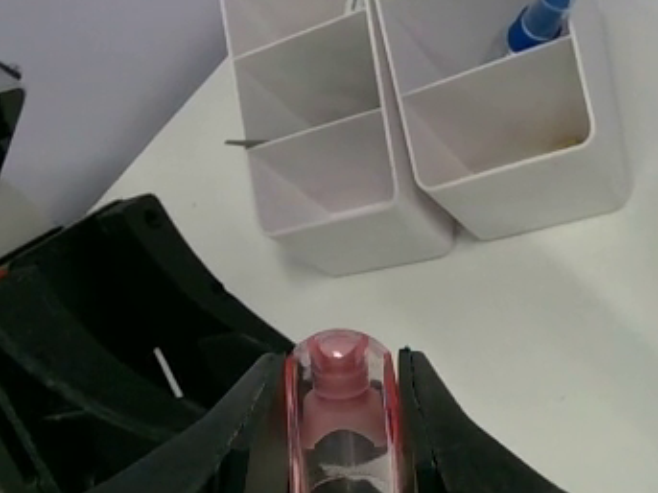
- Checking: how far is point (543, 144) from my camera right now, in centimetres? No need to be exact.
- 42 centimetres
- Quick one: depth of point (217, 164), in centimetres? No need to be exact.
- 61 centimetres
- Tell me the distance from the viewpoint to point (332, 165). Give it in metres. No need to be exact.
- 0.45 metres
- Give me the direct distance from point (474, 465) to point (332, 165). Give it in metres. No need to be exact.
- 0.37 metres
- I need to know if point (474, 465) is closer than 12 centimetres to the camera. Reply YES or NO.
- YES
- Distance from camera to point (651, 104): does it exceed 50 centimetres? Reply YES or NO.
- NO
